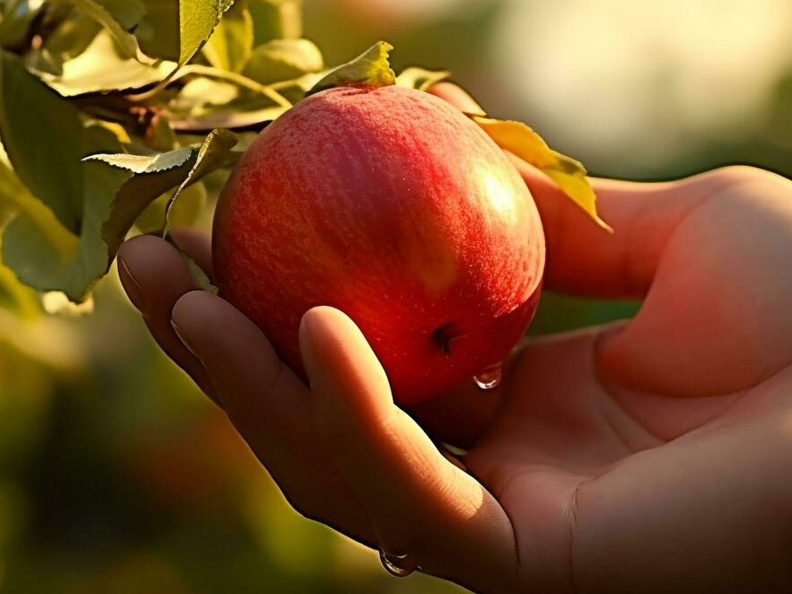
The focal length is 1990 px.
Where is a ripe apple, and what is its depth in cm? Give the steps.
Position in the image: (383, 234)
Edges: (239, 166), (535, 304)
Size in the image = sqrt((535 - 239)^2 + (304 - 166)^2) = 327 px
Actual size ≈ 7.4 cm
Depth = focal length * actual size / size in the image = 1990 * 7.4 / 327 = 45.0 cm
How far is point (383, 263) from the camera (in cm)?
44.2
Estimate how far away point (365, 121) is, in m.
0.448
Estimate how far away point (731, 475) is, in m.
0.450
